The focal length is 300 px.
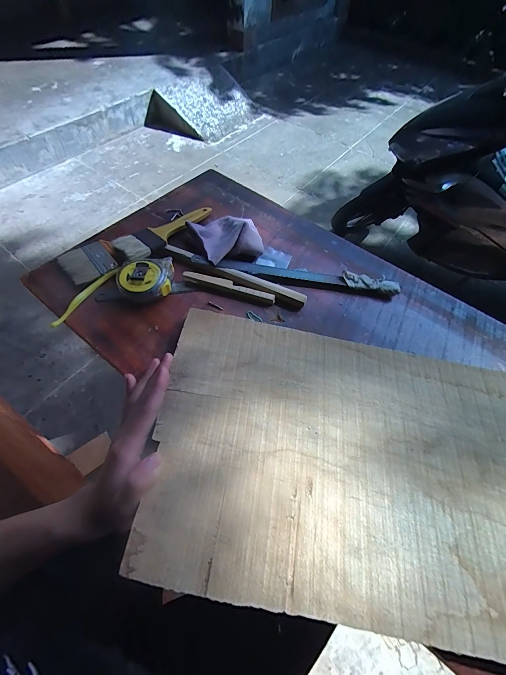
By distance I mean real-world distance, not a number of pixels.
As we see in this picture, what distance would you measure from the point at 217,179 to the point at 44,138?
7.238 ft

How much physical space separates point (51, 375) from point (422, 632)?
4.736ft

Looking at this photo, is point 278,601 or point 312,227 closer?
point 278,601

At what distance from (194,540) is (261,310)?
0.278 m

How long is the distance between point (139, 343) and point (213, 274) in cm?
14.5

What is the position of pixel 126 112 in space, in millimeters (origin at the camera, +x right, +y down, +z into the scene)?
(-904, -1612, 2125)

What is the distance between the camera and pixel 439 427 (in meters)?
0.325

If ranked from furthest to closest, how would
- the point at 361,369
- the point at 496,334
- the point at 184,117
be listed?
the point at 184,117 > the point at 496,334 > the point at 361,369

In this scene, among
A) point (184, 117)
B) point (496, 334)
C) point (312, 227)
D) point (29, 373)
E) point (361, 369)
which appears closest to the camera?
point (361, 369)

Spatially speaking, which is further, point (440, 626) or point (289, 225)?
point (289, 225)

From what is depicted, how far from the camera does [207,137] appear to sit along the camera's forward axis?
2237 millimetres

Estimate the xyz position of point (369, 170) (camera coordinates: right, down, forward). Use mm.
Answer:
(845, -1213, 2155)

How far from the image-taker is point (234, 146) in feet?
7.193

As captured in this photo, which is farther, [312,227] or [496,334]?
[312,227]

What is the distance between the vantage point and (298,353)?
364 millimetres

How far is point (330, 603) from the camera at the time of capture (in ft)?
0.806

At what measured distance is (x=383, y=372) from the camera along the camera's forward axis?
0.357m

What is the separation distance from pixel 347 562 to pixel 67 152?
2.741 m

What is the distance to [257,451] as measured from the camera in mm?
304

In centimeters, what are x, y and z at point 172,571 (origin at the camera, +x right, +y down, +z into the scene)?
(-6.9, 19.9, 25.2)

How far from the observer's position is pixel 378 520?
27.7 cm

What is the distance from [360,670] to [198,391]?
3.611 feet

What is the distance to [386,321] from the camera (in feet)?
1.388
